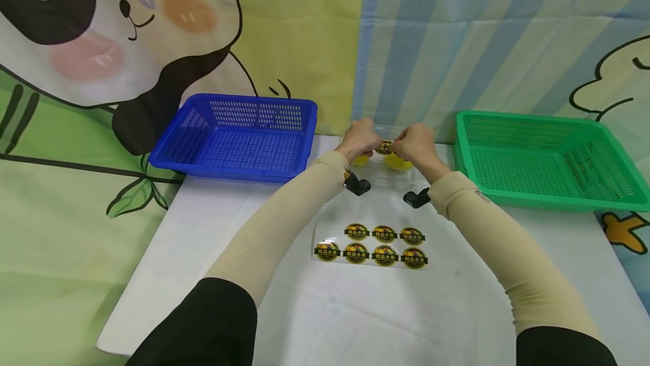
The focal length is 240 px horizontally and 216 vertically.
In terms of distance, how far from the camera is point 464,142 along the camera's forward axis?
533mm

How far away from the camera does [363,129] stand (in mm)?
450

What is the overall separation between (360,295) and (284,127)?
510mm

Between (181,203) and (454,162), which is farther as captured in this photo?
(454,162)

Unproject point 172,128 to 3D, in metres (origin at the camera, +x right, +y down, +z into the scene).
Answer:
(-0.371, -0.147, 0.569)

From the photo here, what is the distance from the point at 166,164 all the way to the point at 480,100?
0.760 m

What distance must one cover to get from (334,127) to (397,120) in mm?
171

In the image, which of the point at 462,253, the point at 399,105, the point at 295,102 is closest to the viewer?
the point at 462,253

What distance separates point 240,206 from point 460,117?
587 millimetres

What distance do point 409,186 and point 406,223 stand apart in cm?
11.5

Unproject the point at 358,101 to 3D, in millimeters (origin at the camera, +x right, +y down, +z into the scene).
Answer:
(75, -217, 569)

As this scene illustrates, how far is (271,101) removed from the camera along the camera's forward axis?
0.631 meters

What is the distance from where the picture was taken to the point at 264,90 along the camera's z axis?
0.610 m

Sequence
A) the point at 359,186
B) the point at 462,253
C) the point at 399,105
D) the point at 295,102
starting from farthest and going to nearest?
the point at 295,102
the point at 399,105
the point at 462,253
the point at 359,186

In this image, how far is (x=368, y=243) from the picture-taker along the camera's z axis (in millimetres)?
499

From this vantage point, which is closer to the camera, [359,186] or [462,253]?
[359,186]

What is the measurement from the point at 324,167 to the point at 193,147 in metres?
0.450

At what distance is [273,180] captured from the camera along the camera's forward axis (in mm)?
604

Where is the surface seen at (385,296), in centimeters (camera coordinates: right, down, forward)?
(11.1, 24.2, 45.7)

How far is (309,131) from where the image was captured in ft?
1.871

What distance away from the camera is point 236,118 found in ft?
2.241

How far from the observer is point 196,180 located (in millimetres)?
602

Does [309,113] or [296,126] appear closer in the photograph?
[309,113]
